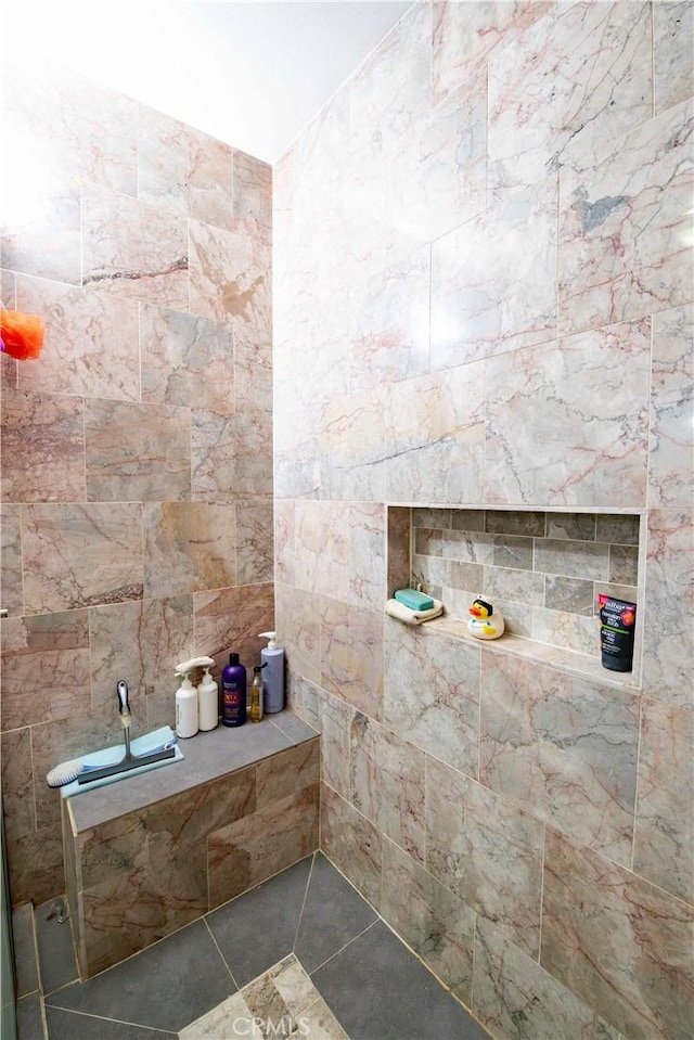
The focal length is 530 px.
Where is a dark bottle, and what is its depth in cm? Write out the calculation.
Position in the image: (233, 692)
Endpoints: (233, 654), (233, 724)
Size in the image = 724 − 654 = 70 px
Real size ≈ 20.6 cm
Distance from the camera = focal length × real size ÷ size in the image = 530 × 20.6 ÷ 70 = 156.0 cm
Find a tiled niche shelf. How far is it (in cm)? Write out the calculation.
Position in the image: (525, 576)
Endpoints: (388, 539), (642, 611)
Size in the image = √((642 − 388)² + (611 − 539)²) = 264 px
Real size ≈ 54.2 cm
Distance from the camera = focal length × real size ÷ size in the image = 530 × 54.2 ÷ 264 = 108.8 cm
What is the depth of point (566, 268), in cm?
91.6
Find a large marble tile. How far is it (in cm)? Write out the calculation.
Position in the image: (562, 749)
Endpoints: (486, 654), (629, 864)
Size in the image = √((629 − 486)² + (864 − 654)²) = 254 px
Real size ≈ 45.6 cm
Distance from the camera = focal length × real size ÷ size in the image = 530 × 45.6 ÷ 254 = 95.1 cm
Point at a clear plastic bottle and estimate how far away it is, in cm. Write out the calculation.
Position in the image: (273, 675)
Endpoints: (271, 632), (273, 713)
Size in the image = √((273 − 271)² + (713 − 632)²) = 81 px
Real size ≈ 24.8 cm
Distance from the camera = focal length × real size ÷ size in the image = 530 × 24.8 ÷ 81 = 162.3 cm
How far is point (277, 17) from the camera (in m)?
1.177
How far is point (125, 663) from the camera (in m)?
1.415
